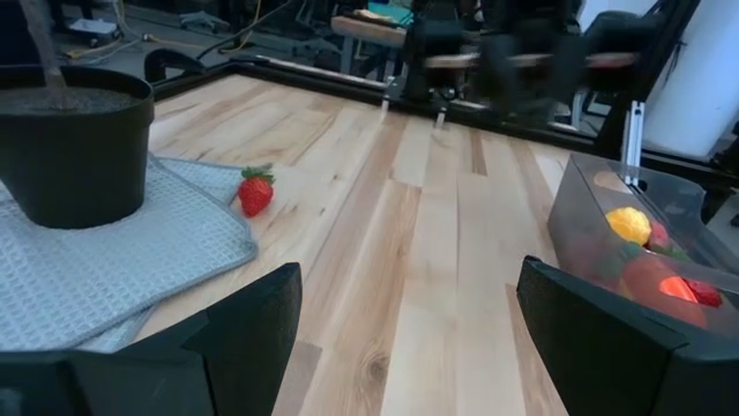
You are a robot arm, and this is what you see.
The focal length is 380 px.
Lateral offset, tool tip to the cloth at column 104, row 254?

21.2 centimeters left.

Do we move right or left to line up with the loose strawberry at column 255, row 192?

Left.

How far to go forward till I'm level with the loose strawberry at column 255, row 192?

24.8 centimeters.

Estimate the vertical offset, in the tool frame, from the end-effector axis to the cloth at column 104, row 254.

6.9 centimeters down.

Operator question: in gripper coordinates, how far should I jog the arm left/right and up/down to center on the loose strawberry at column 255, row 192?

12.4 centimeters left, 5.0 centimeters down.

